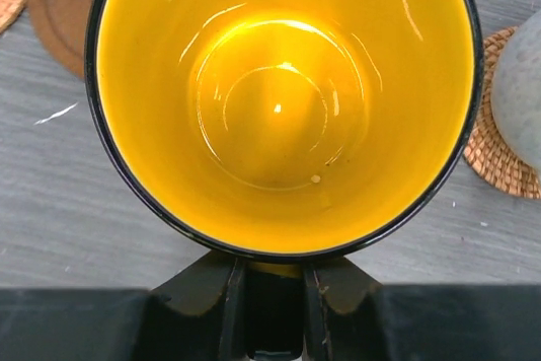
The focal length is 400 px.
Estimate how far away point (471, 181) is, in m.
0.237
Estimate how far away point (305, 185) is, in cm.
12.9
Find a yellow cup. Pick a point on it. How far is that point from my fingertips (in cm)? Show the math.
Where the fingertips would meet: at (275, 224), depth: about 14.9 cm
Yellow cup: at (283, 78), depth: about 12.9 cm
Ahead = object depth - fingertip depth = 12.9 - 14.9 = -2.0 cm
Right of the fingertips: about 0.3 cm
Down from the fingertips: about -5.0 cm
Total distance = sqrt(ahead^2 + right^2 + down^2) = sqrt((-2.0)^2 + 0.3^2 + (-5.0)^2) = 5.4 cm
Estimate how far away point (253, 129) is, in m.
0.130
